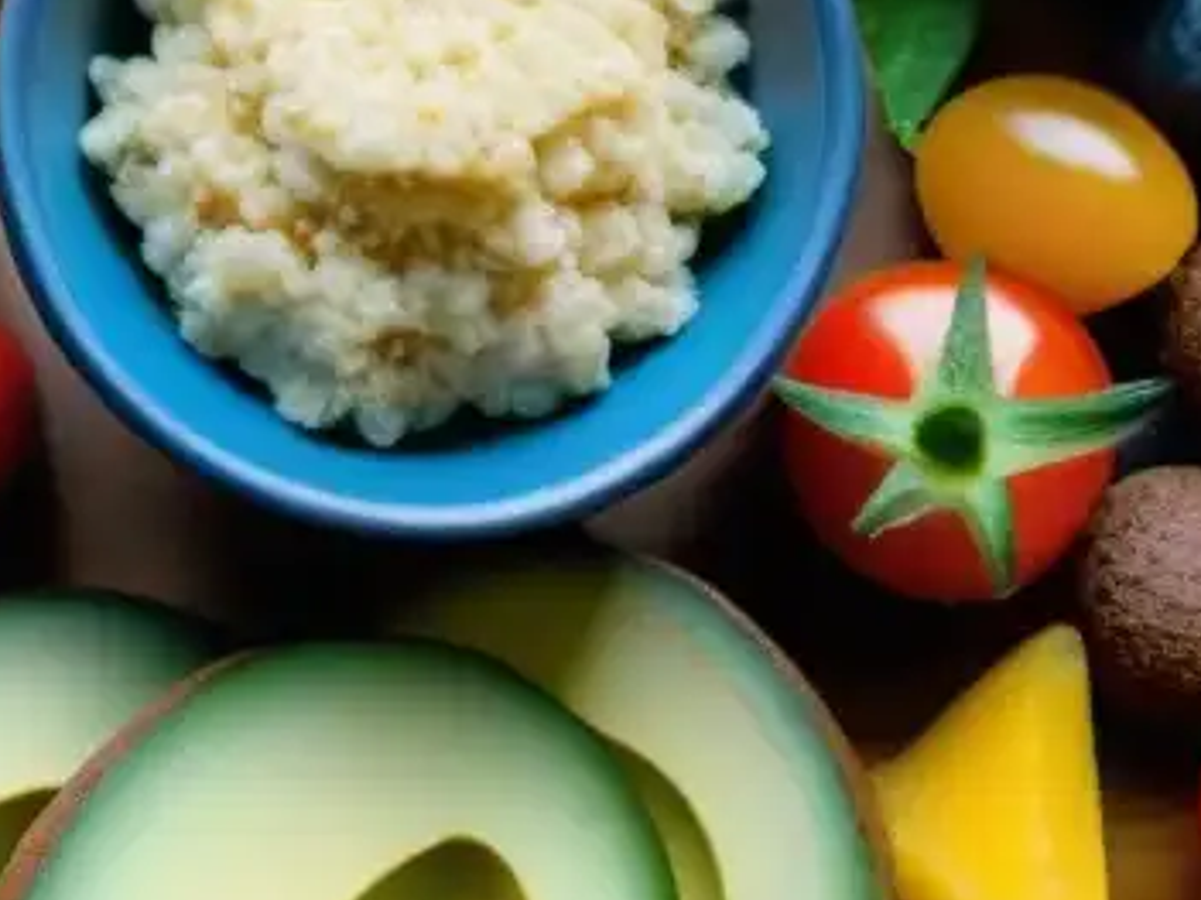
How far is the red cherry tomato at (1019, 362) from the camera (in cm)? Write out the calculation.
Edges: (778, 426), (1129, 426)
Physical size ~ 4.1 cm
Apparent size = 1129 - 778 = 351 px
Focal length ~ 3440 px
Depth = focal length * physical size / apparent size = 3440 * 4.1 / 351 = 40.2 cm
